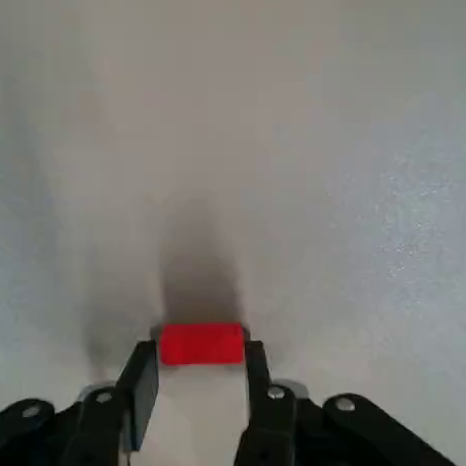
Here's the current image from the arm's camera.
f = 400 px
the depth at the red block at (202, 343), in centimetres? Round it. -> 15 centimetres.
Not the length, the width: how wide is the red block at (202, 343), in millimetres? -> 14 millimetres.
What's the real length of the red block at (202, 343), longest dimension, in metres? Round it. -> 0.03 metres.
